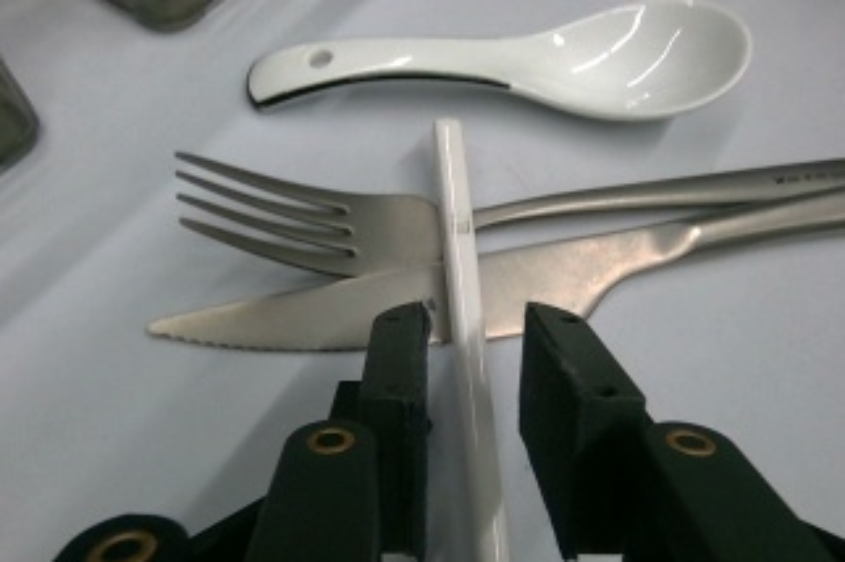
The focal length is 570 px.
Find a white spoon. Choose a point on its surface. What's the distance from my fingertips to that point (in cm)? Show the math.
Where the fingertips would meet: pixel (473, 353), depth ~ 11.4 cm
White spoon: pixel (552, 66), depth ~ 15.8 cm
Ahead = object depth - fingertip depth = 15.8 - 11.4 = 4.4 cm
Right of the fingertips ~ 2.6 cm
Down from the fingertips ~ -7.6 cm
Distance = sqrt(ahead**2 + right**2 + down**2) = sqrt(4.4**2 + 2.6**2 + (-7.6)**2) = 9.2 cm
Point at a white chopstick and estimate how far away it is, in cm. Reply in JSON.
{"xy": [465, 326], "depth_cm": 12.6}
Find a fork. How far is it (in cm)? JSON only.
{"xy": [303, 224], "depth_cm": 13.9}
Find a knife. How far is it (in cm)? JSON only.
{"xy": [303, 316], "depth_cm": 12.7}
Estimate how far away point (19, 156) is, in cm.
13.5
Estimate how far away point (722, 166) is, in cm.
16.6
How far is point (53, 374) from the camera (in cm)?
11.6
